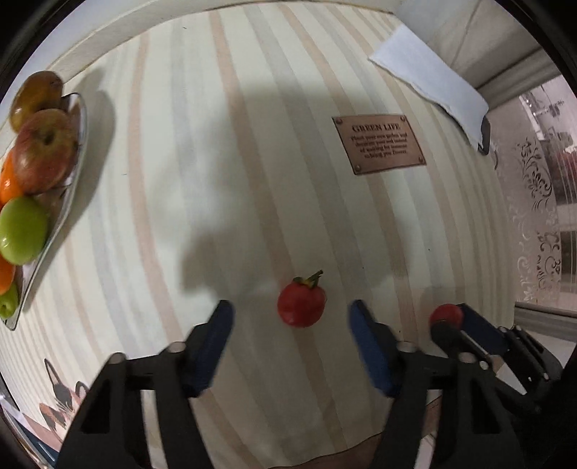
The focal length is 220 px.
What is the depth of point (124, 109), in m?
0.120
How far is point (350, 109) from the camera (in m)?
0.137
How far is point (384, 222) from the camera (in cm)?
13.6
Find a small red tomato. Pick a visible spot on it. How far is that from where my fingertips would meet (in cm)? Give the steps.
Where the fingertips would meet: at (289, 302), depth: about 13.1 cm
Small red tomato: at (301, 302), depth: about 12.2 cm
Forward = object depth - fingertip depth = 12.2 - 13.1 = -0.9 cm
Right of the fingertips: about 0.7 cm
Down from the fingertips: about -0.2 cm
Distance = sqrt(forward^2 + right^2 + down^2) = sqrt((-0.9)^2 + 0.7^2 + (-0.2)^2) = 1.2 cm
